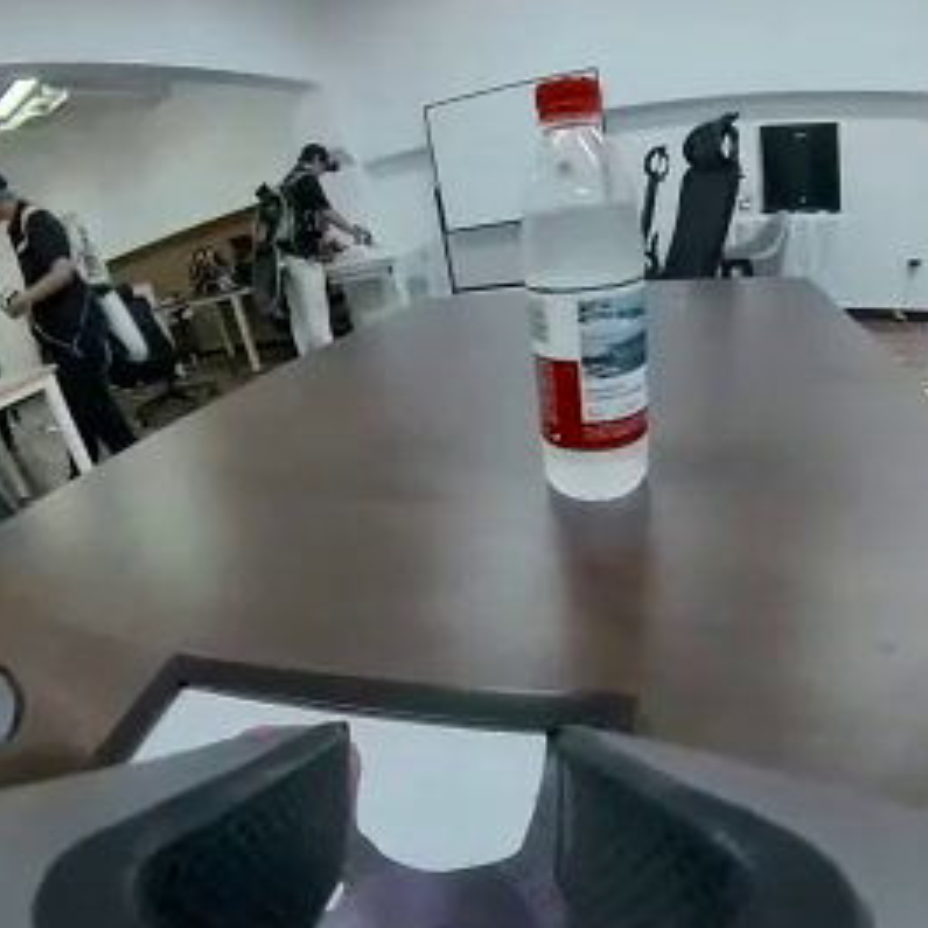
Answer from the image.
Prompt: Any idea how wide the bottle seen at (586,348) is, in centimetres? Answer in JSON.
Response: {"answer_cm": 6.2}

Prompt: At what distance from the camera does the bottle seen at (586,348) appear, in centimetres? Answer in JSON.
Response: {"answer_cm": 25.9}

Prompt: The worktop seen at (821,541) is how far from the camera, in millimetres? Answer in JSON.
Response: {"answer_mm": 238}

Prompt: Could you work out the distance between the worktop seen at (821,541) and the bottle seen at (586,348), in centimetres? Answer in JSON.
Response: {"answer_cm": 15.6}

